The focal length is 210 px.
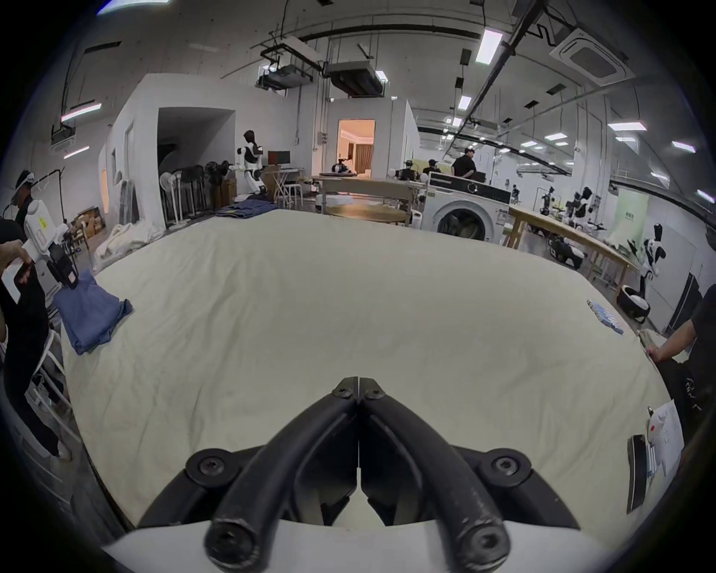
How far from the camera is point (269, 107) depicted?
3877mm

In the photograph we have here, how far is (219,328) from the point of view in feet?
0.955

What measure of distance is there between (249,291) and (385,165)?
6.191 meters

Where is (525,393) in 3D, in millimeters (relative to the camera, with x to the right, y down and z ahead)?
(241, 153, 216)

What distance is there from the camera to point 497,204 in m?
1.127

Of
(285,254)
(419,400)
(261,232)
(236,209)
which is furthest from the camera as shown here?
(236,209)

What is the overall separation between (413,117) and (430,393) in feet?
26.382

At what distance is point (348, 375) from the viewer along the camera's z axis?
0.251m

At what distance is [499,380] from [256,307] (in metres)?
0.407

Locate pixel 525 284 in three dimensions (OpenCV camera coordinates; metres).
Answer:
(0.519, -0.007, 0.522)

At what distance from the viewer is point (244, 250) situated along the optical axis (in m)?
0.561

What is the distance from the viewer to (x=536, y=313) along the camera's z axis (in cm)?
38.8

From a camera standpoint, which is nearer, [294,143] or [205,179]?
[205,179]

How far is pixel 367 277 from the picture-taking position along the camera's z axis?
473 mm

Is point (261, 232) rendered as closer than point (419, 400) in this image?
No

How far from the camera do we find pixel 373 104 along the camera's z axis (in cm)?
457.5

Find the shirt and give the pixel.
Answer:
[91, 310]

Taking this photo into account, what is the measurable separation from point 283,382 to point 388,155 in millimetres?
6392
